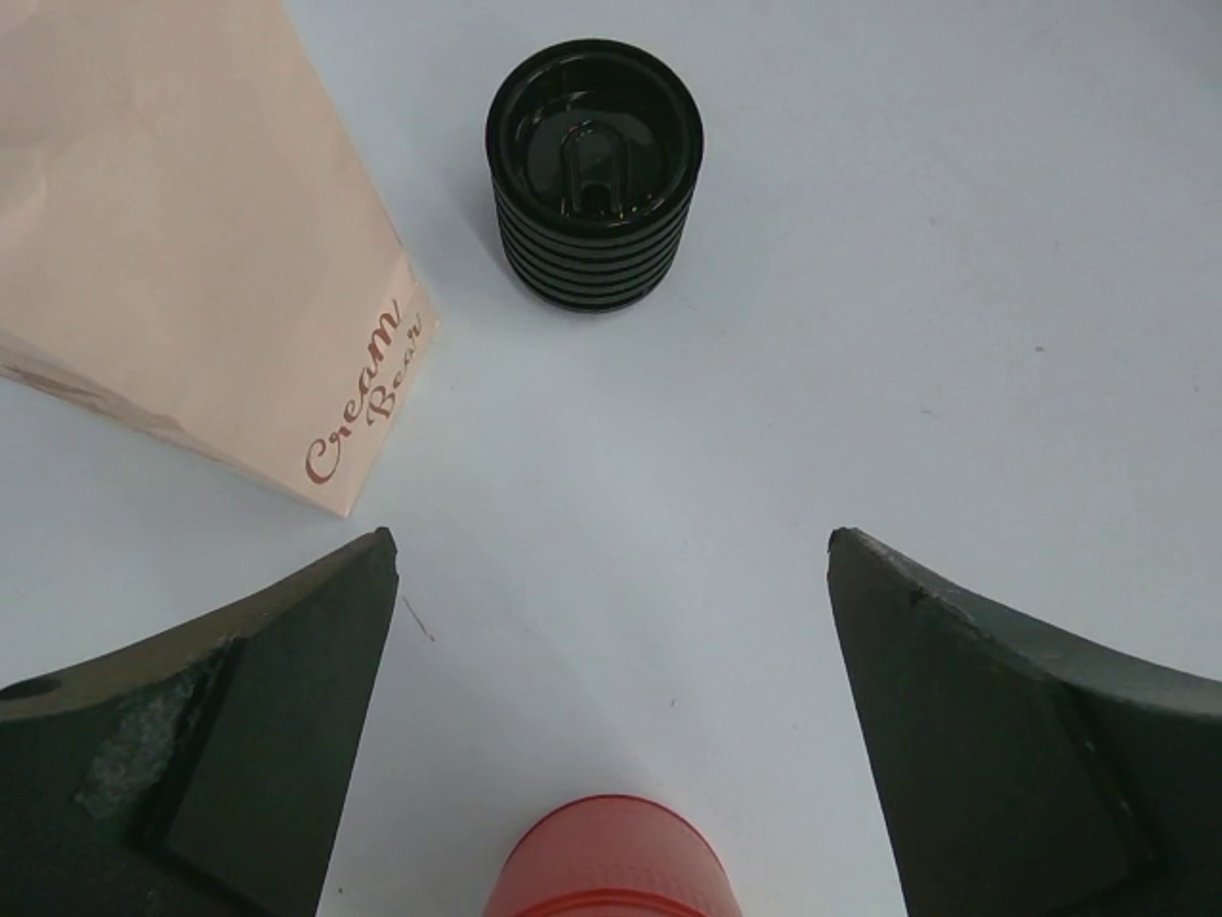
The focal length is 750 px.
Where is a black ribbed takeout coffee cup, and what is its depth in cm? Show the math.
Pixel: (596, 132)
Edge pixels: (593, 41), (593, 310)
Span in the image = 310 − 41 = 269 px
True span ≈ 11.5 cm
Depth = focal length × true span / span in the image = 750 × 11.5 / 269 = 32.1 cm
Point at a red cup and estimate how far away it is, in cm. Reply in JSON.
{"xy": [608, 854], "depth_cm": 23.3}
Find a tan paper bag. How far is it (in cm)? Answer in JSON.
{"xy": [210, 287], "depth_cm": 21.0}
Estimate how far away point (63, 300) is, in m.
0.168
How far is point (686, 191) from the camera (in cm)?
31.1
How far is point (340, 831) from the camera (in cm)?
32.6
